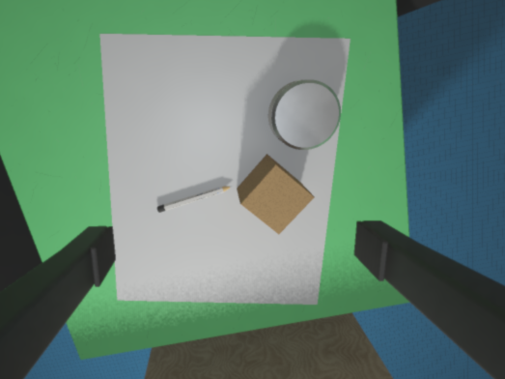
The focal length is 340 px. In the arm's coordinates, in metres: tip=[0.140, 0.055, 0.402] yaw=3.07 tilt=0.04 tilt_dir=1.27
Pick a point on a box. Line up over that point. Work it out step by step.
Box: at (273, 194)
Going straight down, the gripper lands at: (219, 139)
Offset right in the image ≈ 0.062 m
Offset up in the image ≈ -0.058 m
Image right, in the arm's axes = (cos(yaw), sin(yaw)) = (cos(3.07), sin(3.07)) = (-0.997, 0.072)
Image up, in the arm's axes = (-sin(yaw), cos(yaw)) = (-0.072, -0.997)
Move = offset right × image right + offset up × image up = 0.062 × (-0.997, 0.072) + (-0.058) × (-0.072, -0.997) = (-0.058, 0.062) m
New position = tip + move = (0.140, 0.055) + (-0.058, 0.062) = (0.082, 0.117) m
Distance to move = √((-0.058)² + 0.062²) = 0.085 m
Already lined up (within 0.02 m)? 0.085 ≥ 0.02, so no
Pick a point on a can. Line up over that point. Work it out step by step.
Can: at (304, 114)
Going straight down, the gripper lands at: (219, 139)
Offset right in the image ≈ 0.103 m
Offset up in the image ≈ 0.033 m
Image right, in the arm's axes = (cos(yaw), sin(yaw)) = (cos(3.07), sin(3.07)) = (-0.997, 0.072)
Image up, in the arm's axes = (-sin(yaw), cos(yaw)) = (-0.072, -0.997)
Move = offset right × image right + offset up × image up = 0.103 × (-0.997, 0.072) + 0.033 × (-0.072, -0.997) = (-0.105, -0.025) m
New position = tip + move = (0.140, 0.055) + (-0.105, -0.025) = (0.035, 0.030) m
Distance to move = √((-0.105)² + (-0.025)²) = 0.108 m
Already lined up (within 0.02 m)? 0.108 ≥ 0.02, so no
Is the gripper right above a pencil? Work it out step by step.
Pencil: at (192, 198)
Going straight down, the gripper lands at: (219, 139)
Offset right in the image ≈ -0.038 m
Offset up in the image ≈ -0.080 m
Image right, in the arm's axes = (cos(yaw), sin(yaw)) = (cos(3.07), sin(3.07)) = (-0.997, 0.072)
Image up, in the arm's axes = (-sin(yaw), cos(yaw)) = (-0.072, -0.997)
Move = offset right × image right + offset up × image up = -0.038 × (-0.997, 0.072) + (-0.080) × (-0.072, -0.997) = (0.044, 0.077) m
New position = tip + move = (0.140, 0.055) + (0.044, 0.077) = (0.184, 0.132) m
Distance to move = √(0.044² + 0.077²) = 0.089 m
Lined up (within 0.02 m)? 0.089 ≥ 0.02, so no
